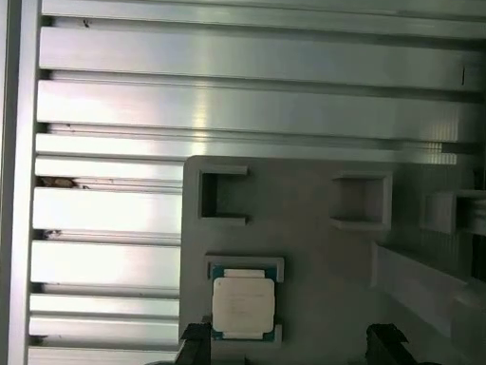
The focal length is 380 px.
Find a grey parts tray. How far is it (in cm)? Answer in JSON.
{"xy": [304, 219], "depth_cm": 27.7}
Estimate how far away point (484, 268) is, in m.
0.274
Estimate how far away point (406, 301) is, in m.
0.220
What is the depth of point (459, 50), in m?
0.285
